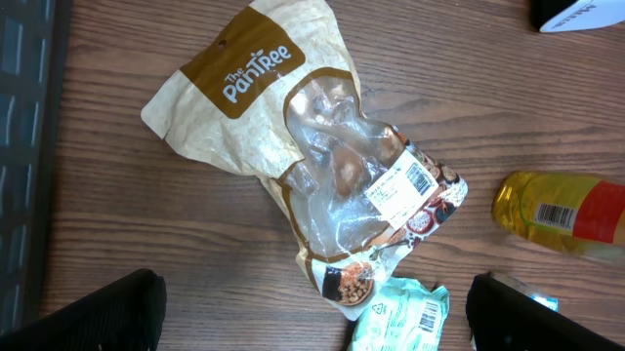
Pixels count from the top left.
Q1. Calling sorted(objects, key=lambda o: o.y) on pixel coordinates with y pointing down, which is first, the yellow bottle at (561, 209) or the mint-green pack?
A1. The yellow bottle.

Q2. If the gripper slid straight sideways into the mint-green pack, which side of the mint-green pack, as the camera sees it, would take the hit, left or right?
A2. Left.

Q3. If the robot must leave behind whichever item appears nearer the bottom of the photo, which of the yellow bottle at (561, 209) or the mint-green pack does it take?
A3. The yellow bottle.

Q4. Which direction of camera yaw, left or right, would bring the yellow bottle at (561, 209) closer to the middle of the image?
A4. Right.

Q5. If you walked around to the far side and faced the camera, would the mint-green pack be on your right or left relative to the yellow bottle at (561, 209)?
A5. Right.

